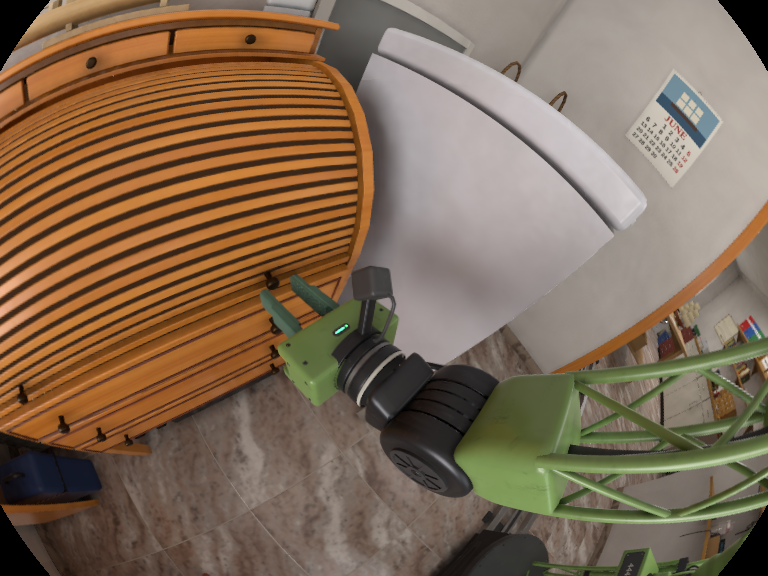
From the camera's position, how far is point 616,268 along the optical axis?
0.891m

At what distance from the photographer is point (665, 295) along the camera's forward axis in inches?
28.18

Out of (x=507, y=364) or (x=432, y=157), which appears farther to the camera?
(x=507, y=364)

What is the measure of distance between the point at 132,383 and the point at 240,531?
0.745 metres

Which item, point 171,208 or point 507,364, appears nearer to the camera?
point 171,208

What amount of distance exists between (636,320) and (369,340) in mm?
1386

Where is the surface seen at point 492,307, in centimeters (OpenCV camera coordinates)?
(17.2, 3.1, 39.8)

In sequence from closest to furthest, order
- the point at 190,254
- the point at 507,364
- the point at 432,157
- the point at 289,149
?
the point at 190,254 → the point at 289,149 → the point at 432,157 → the point at 507,364

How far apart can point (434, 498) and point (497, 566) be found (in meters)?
0.401

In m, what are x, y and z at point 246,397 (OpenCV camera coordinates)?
(-0.495, 0.394, 0.813)

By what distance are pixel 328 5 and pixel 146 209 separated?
21.40 inches

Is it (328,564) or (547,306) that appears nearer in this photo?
(328,564)

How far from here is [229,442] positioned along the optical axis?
69.6 centimetres

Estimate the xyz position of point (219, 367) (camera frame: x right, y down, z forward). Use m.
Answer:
(-0.283, 0.137, 0.382)

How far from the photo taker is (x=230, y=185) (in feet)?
0.726

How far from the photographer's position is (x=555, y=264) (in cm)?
29.9

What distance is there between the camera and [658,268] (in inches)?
28.41

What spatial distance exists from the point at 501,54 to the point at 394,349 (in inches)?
47.93

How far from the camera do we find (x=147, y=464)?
501 millimetres

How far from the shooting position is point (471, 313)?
0.433 meters

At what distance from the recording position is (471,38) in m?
0.592

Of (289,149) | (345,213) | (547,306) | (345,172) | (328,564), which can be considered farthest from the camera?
(547,306)

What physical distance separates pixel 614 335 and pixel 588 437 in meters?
1.313
